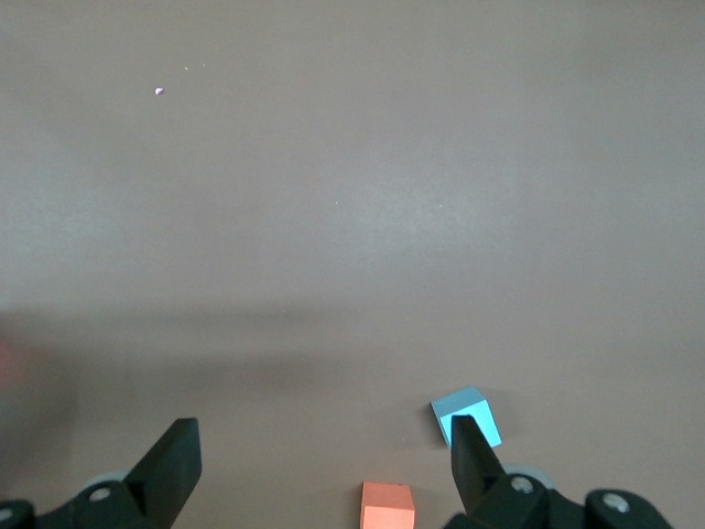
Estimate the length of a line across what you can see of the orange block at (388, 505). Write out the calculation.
Physical span ≈ 6.5 cm
Opposite edges: (361, 505), (413, 505)
Span in pixels = 413 - 361 = 52 px
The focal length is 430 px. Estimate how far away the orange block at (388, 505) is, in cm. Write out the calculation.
Distance = focal length × physical span / span in pixels = 430 × 6.5 / 52 = 53.8 cm
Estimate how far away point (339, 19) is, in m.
0.552
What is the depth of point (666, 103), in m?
0.566
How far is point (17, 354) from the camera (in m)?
0.555
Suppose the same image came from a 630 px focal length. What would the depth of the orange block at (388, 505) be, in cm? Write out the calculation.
Distance = focal length × physical span / span in pixels = 630 × 6.5 / 52 = 78.8 cm
